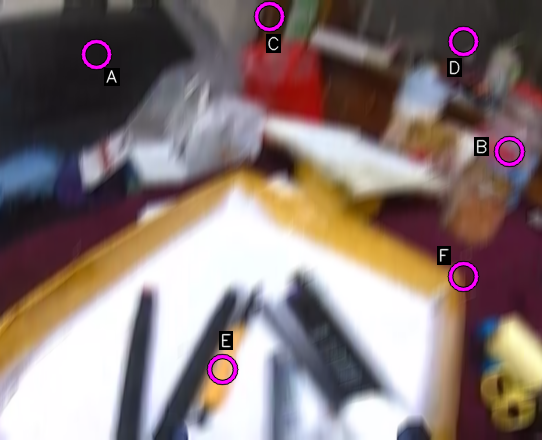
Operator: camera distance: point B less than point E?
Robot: no
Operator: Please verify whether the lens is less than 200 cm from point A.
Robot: yes
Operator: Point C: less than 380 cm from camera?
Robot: yes
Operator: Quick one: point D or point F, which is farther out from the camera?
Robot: point D
